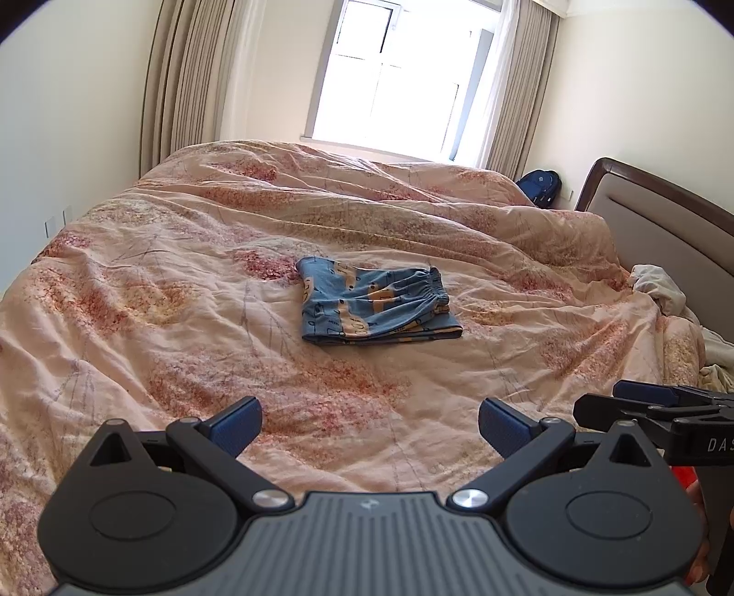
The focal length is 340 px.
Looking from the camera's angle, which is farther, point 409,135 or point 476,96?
point 409,135

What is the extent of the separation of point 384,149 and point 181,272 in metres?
2.638

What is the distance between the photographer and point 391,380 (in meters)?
0.418

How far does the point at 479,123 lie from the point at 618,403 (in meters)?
2.937

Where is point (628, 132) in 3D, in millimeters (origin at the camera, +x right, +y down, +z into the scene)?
(1592, -1154, 1418)

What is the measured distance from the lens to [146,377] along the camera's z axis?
0.309m

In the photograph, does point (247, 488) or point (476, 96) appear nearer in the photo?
point (247, 488)

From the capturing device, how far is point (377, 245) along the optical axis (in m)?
0.722

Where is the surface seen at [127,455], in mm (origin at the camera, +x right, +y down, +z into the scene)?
(-64, 36, 67)

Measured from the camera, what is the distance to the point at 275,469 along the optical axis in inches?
10.68

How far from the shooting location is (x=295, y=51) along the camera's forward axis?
76.45 inches

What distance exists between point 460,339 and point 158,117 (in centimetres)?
269.0

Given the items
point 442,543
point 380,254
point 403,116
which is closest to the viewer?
point 442,543

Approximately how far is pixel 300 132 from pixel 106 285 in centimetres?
241.5

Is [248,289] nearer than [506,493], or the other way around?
[506,493]

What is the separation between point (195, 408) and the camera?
0.301 m

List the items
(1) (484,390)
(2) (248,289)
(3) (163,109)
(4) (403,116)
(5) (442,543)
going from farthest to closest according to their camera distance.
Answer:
(4) (403,116)
(3) (163,109)
(2) (248,289)
(1) (484,390)
(5) (442,543)

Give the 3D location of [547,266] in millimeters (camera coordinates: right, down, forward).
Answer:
(507, -152, 881)

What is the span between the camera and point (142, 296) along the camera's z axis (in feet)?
1.301

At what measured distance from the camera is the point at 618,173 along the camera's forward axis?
4.788 feet

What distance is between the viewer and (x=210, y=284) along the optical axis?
476 mm

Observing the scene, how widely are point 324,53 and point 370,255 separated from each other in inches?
91.68

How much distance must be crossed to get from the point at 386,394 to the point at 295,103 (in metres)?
2.577
